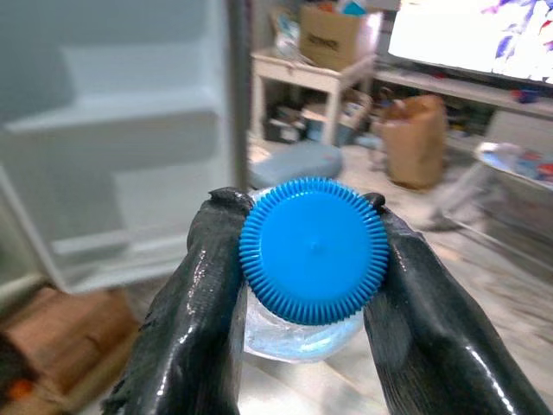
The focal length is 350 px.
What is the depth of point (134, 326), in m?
0.867
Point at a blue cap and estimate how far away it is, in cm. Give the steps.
Location: (314, 242)
Endpoints: (240, 251), (387, 251)
Size in the image = 387 - 240 = 147 px
Real size ≈ 3.0 cm
Distance = focal length × real size / size in the image = 350 × 3.0 / 147 = 7.1 cm
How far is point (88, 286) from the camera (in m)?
0.671
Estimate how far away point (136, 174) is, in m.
0.644
